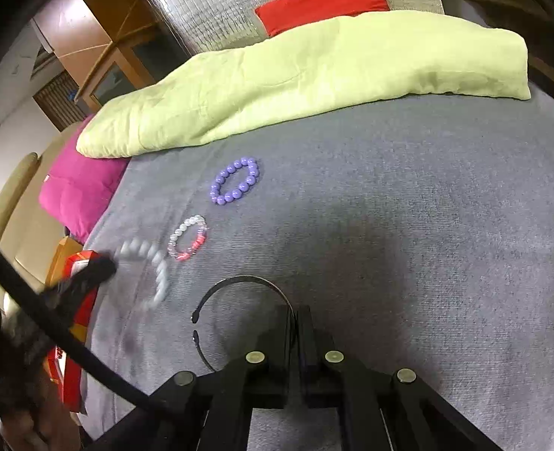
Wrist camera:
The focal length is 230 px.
what is distance of point (282, 146) to the camera
In mm, please.
approximately 247 millimetres
Depth reading at point (134, 298)? In mm, please.
approximately 215 millimetres
Which of these is closer to the viewer: the grey blanket at (399, 230) or point (359, 165)?
the grey blanket at (399, 230)
nearer the camera? point (277, 392) or point (246, 342)
point (277, 392)
Between point (203, 102) and point (336, 260), which is at greater depth?
point (203, 102)
Please give distance of point (277, 392) from the grey blanket at (399, 230). In mm, please.
approximately 118 millimetres
